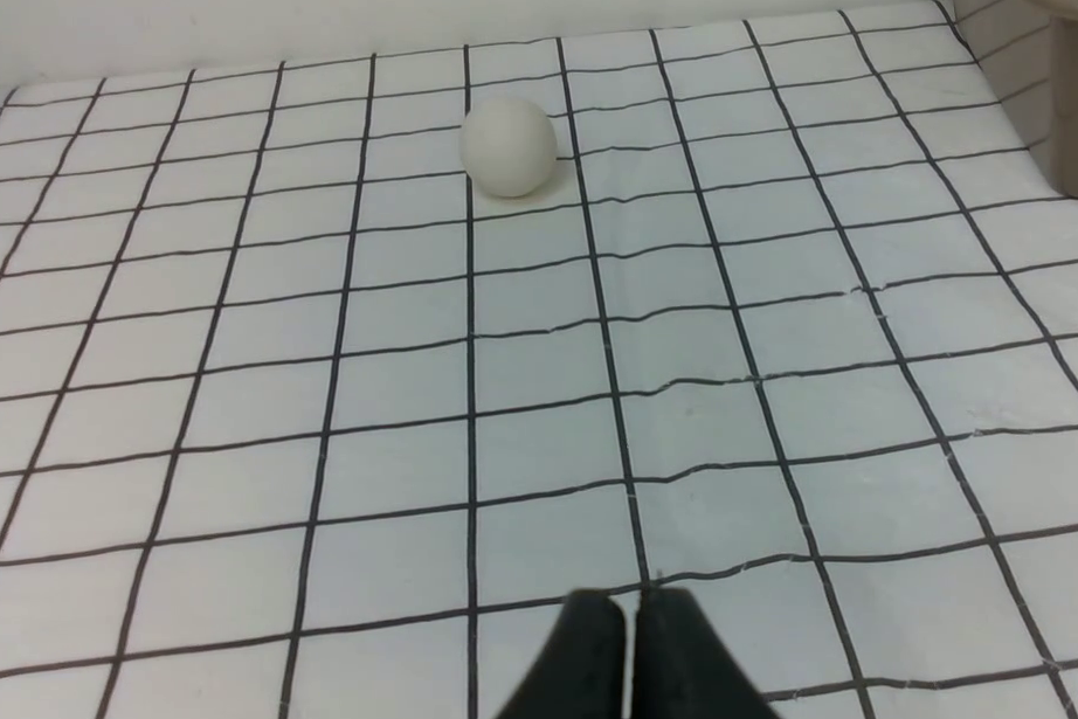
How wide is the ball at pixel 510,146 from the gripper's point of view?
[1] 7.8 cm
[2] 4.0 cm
[2]
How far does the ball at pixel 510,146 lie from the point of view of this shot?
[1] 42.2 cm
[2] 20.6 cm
[1]
